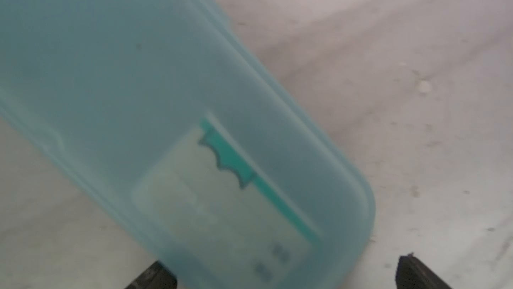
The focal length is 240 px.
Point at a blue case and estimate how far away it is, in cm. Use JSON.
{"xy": [86, 37], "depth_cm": 9.0}
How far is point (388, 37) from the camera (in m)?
0.11
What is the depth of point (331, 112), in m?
0.10
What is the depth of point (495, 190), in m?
0.12
